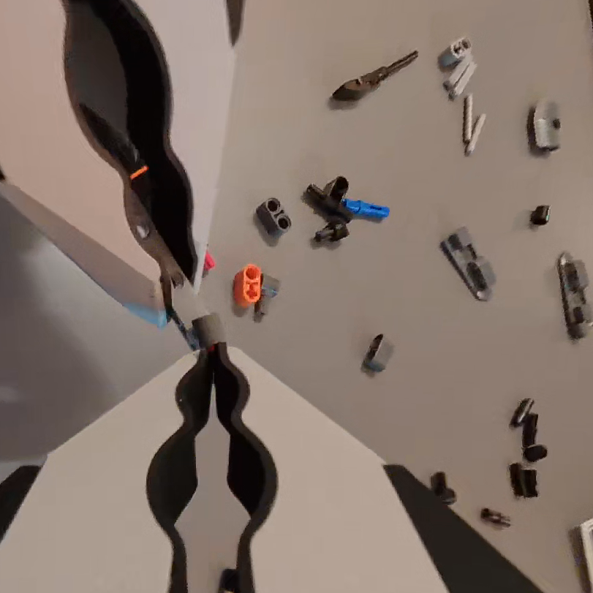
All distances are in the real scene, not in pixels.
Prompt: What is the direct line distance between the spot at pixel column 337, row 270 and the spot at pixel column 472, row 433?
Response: 10.4 centimeters

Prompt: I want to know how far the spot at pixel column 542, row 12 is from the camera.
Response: 38.6 centimeters

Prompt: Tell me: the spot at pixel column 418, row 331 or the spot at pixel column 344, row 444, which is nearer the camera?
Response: the spot at pixel column 344, row 444

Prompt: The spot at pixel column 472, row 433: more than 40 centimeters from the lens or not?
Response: no

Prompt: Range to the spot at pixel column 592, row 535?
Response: 30.7 centimeters

